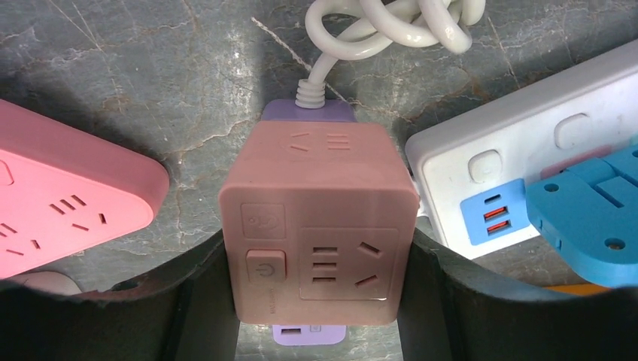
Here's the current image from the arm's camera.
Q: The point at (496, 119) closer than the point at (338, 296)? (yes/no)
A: No
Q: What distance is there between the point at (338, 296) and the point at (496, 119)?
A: 110 mm
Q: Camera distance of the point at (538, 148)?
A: 154 mm
